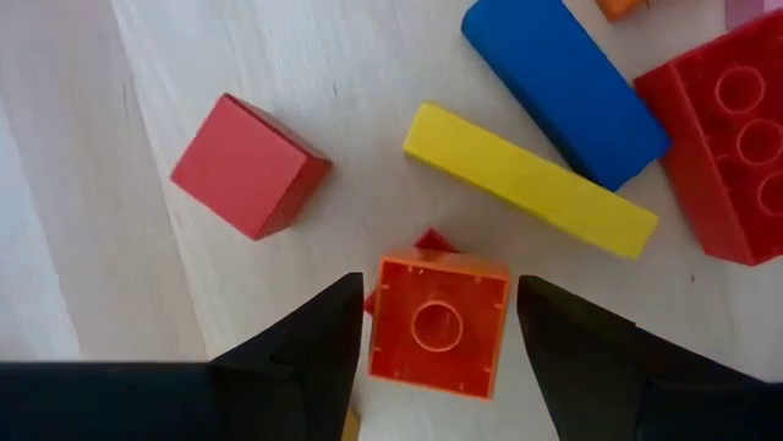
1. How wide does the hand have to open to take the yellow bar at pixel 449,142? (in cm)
1.5 cm
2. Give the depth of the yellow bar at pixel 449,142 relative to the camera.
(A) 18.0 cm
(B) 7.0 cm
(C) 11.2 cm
(C) 11.2 cm
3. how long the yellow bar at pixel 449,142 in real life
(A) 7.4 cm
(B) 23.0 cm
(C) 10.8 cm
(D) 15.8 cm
(A) 7.4 cm
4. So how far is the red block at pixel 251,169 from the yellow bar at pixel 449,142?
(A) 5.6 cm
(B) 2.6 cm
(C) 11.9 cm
(A) 5.6 cm
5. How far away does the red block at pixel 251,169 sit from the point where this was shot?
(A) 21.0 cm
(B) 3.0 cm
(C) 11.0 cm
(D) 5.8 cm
(C) 11.0 cm
